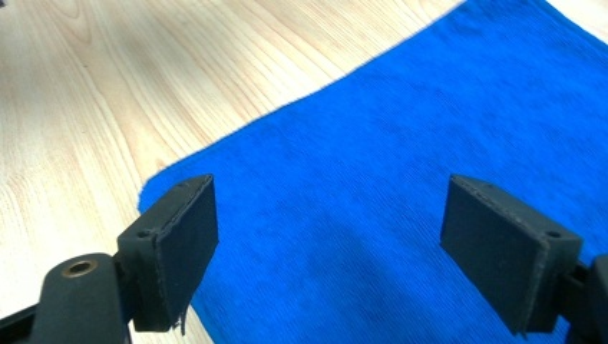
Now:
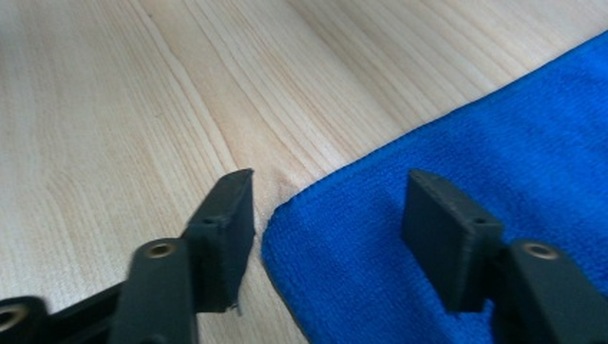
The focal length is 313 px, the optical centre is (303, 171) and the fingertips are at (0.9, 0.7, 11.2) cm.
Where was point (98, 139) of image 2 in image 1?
[43, 150]
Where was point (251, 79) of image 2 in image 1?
[150, 102]
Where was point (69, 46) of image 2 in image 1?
[28, 93]
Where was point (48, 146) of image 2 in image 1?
[9, 159]
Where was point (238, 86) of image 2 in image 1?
[141, 108]
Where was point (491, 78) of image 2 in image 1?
[315, 79]
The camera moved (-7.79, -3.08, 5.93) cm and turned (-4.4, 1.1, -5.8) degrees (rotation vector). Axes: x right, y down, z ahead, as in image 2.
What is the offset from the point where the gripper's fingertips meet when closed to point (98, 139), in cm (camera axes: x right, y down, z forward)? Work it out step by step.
In image 1: (43, 150)
Lens distortion: small
Corrected for the turn = (43, 150) rotated by (4.4, -1.1, 5.8) degrees = (34, 98)
Disparity in x = 34 - 98 = -64 px
Pixels from centre = 34 - 303 = -269 px
Depth = (focal length * move right - pixels from centre * move ahead) / disparity = (313 * (-7.79) - (-269) * 5.93) / (-64) = (-2438.27 - (-1595.17)) / (-64) = -843.1 / (-64) = 13.2 cm
Right of the camera = (x - centre x) * depth / focal length = (98 - 303) * 13.2 / 313 = -8.6 cm
Down from the camera = (y - centre y) * depth / focal length = (139 - 171) * 13.2 / 313 = -1.3 cm
From the fingertips = (right, down, depth) - fingertips = (-8.6, -1.3, 13.2) - (0.9, 0.7, 11.2) = (-9.5, -2.0, 2.0) cm
Between the fingers? no
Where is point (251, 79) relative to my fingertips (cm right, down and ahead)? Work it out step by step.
In image 1: (150, 102)
Lens distortion: small
Corrected for the turn = (150, 102) rotated by (4.4, -1.1, 5.8) degrees = (148, 59)
Disparity in x = 148 - 251 = -103 px
Pixels from centre = 148 - 303 = -155 px
Depth = (focal length * move right - pixels from centre * move ahead) / disparity = (313 * (-7.79) - (-155) * 5.93) / (-103) = (-2438.27 - (-919.15)) / (-103) = -1519.12 / (-103) = 14.7 cm
Right of the camera = (x - centre x) * depth / focal length = (251 - 303) * 14.7 / 313 = -2.4 cm
Down from the camera = (y - centre y) * depth / focal length = (79 - 171) * 14.7 / 313 = -4.3 cm
From the fingertips = (right, down, depth) - fingertips = (-2.4, -4.3, 14.7) - (0.9, 0.7, 11.2) = (-3.3, -5.0, 3.5) cm
Between the fingers? no
